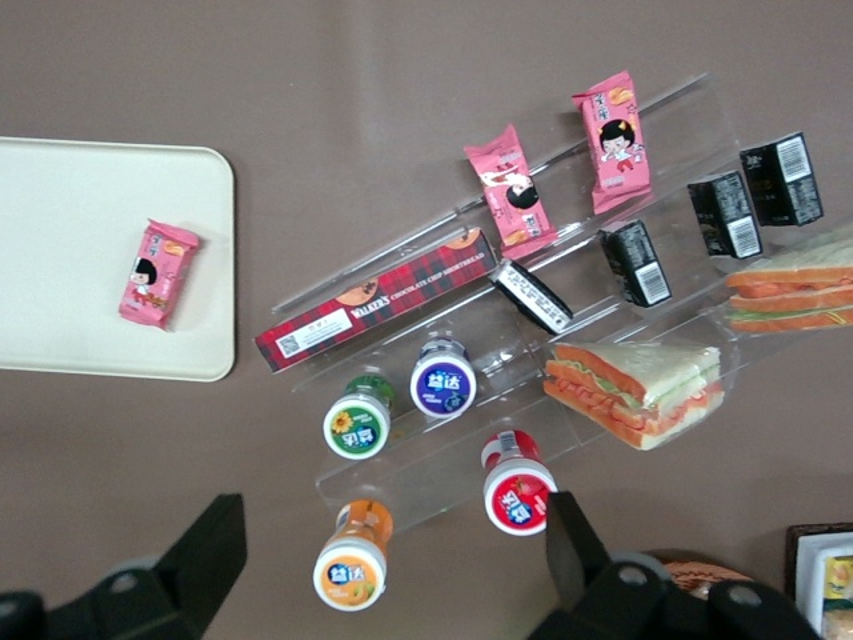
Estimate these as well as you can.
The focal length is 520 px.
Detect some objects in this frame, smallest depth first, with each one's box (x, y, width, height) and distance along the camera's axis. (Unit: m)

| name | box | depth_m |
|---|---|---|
| sandwich | [544, 343, 180, 108] | 0.332 |
| sandwich | [726, 225, 127, 107] | 0.356 |
| small black box | [740, 132, 84, 93] | 0.420 |
| small black box | [688, 171, 74, 88] | 0.422 |
| small black box | [598, 220, 74, 87] | 0.431 |
| red plaid box | [255, 228, 241, 145] | 0.467 |
| pink snack packet | [572, 71, 78, 144] | 0.484 |
| pink snack packet | [464, 124, 93, 136] | 0.506 |
| pink snack packet | [119, 220, 81, 109] | 0.552 |
| white tray | [0, 137, 235, 244] | 0.581 |
| white tray | [796, 532, 57, 103] | 0.583 |

